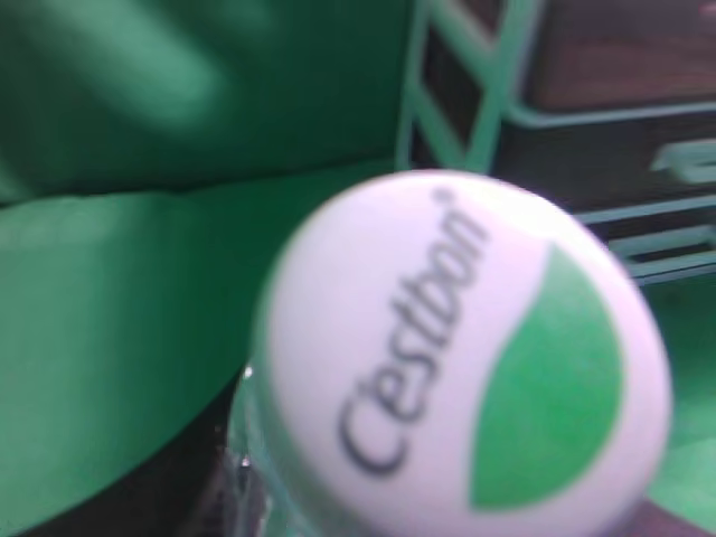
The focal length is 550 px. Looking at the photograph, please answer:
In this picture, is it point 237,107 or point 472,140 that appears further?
point 237,107

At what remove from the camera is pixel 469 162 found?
1.342ft

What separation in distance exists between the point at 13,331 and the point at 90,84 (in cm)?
22.4

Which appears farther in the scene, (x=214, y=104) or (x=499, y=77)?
(x=214, y=104)

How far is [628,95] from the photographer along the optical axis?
367 millimetres

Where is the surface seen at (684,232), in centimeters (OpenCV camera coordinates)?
(28.6, -1.6, 48.7)

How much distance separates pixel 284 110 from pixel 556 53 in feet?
1.002

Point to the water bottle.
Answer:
[459,357]

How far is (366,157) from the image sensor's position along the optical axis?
63.8 centimetres

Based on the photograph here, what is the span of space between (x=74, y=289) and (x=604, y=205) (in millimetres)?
462

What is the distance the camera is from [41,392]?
42.7 cm

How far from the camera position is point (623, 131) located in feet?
1.283

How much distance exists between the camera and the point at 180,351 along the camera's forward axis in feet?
1.498

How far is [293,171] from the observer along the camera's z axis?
62.2 centimetres

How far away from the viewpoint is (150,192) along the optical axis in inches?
23.37

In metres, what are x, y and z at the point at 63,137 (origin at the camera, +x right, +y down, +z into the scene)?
(-0.278, -0.107, 0.525)

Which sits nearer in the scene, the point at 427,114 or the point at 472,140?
the point at 472,140

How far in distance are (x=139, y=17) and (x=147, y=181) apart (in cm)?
17.3
